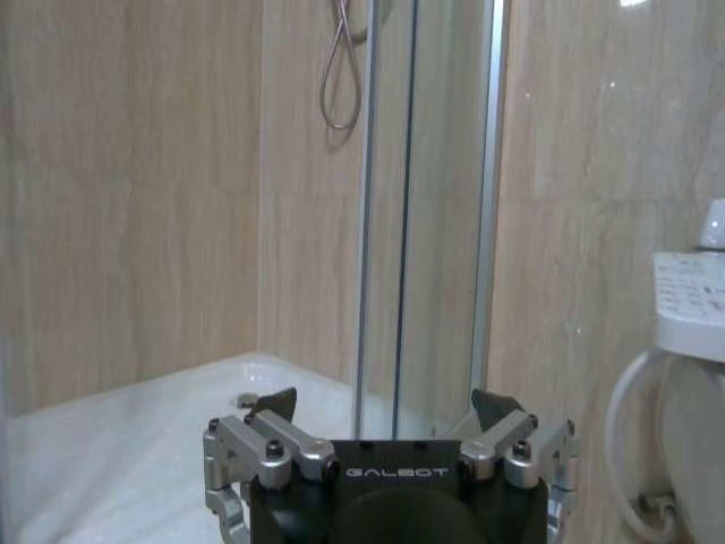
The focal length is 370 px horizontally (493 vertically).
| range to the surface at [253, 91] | 1.29 metres |
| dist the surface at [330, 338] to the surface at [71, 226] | 0.71 metres |
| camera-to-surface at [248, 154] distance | 1.29 metres |
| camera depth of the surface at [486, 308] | 0.88 metres |
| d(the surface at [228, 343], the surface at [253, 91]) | 0.67 metres |
